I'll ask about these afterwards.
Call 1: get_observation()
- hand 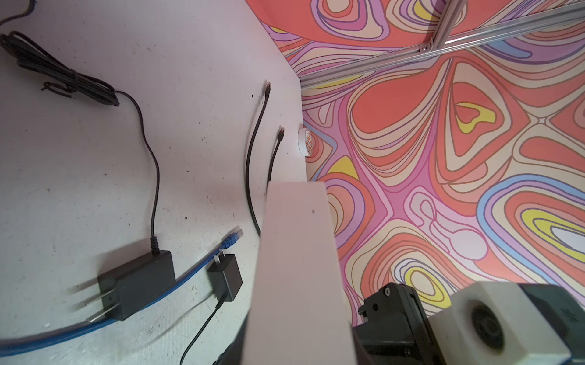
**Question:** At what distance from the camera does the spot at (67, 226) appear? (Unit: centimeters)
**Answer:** 15.5

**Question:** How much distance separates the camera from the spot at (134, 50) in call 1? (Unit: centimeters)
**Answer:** 21.0

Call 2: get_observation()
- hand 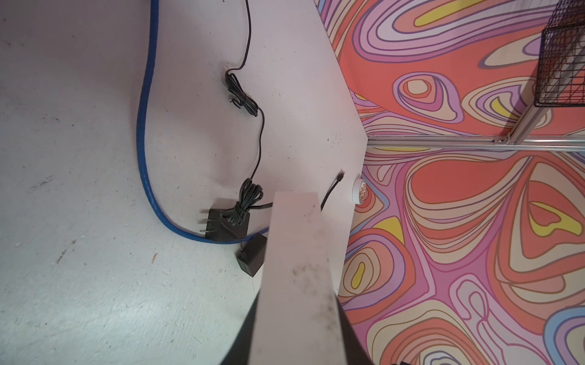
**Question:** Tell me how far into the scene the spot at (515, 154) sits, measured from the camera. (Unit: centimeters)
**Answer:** 65.5

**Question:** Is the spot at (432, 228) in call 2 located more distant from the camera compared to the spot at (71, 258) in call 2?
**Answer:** yes

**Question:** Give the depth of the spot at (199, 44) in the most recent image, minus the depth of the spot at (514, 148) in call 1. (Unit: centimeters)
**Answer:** -35.4

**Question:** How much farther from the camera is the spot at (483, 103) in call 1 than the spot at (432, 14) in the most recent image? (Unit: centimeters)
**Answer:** 19.2

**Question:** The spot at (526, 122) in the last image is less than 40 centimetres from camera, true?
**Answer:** no

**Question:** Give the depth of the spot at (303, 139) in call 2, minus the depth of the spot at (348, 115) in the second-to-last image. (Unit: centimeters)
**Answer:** -31.9

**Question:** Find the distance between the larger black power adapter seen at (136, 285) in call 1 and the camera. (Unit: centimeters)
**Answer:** 17.4

